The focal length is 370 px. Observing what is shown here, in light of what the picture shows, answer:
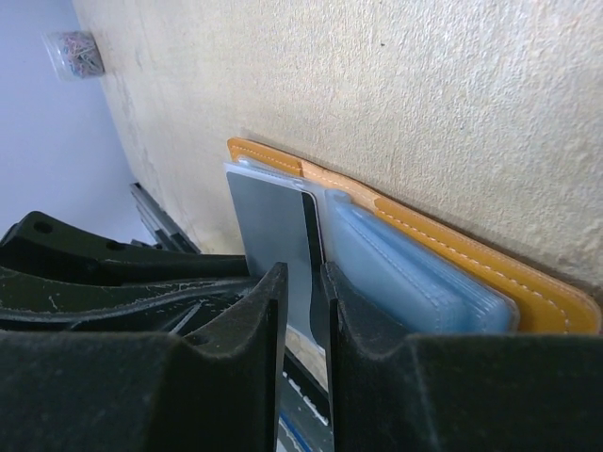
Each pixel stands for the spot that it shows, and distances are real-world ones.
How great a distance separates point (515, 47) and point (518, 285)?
1.87 inches

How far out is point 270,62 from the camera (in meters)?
0.14

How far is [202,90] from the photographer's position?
20.8cm

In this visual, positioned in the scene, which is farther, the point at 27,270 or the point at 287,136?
the point at 27,270

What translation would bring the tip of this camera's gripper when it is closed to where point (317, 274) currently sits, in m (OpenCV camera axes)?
(0.005, 0.002, 0.005)

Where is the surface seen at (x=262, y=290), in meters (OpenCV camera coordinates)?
(-0.013, 0.018, 0.110)

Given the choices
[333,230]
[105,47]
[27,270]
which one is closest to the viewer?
[333,230]

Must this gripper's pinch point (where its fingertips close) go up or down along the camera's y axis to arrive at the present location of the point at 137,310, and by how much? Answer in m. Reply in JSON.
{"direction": "down", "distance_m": 0.019}

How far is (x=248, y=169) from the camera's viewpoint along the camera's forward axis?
156mm

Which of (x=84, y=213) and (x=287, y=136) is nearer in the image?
(x=287, y=136)

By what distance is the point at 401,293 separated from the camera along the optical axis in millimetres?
101

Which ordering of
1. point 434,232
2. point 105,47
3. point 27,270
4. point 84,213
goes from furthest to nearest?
point 84,213, point 105,47, point 27,270, point 434,232

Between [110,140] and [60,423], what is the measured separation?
0.70 meters

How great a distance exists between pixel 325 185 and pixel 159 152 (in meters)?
0.29

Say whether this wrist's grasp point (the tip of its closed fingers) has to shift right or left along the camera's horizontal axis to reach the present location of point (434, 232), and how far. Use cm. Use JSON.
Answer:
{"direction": "right", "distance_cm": 3.4}

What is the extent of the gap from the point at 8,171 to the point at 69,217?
0.355 feet

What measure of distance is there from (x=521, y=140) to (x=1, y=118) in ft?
2.31

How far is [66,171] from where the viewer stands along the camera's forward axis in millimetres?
611

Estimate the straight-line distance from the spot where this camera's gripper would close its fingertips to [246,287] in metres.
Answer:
0.04

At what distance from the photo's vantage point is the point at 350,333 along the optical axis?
77 millimetres

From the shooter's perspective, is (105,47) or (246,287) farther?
(105,47)

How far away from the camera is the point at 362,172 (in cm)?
11.5

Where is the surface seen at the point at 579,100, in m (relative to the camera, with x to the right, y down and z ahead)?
(0.045, -0.022, 0.061)

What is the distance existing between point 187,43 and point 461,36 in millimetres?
174

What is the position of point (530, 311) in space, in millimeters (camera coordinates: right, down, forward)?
(48, 17, 78)

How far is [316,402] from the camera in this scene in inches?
9.10

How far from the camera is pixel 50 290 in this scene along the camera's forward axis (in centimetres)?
15.6
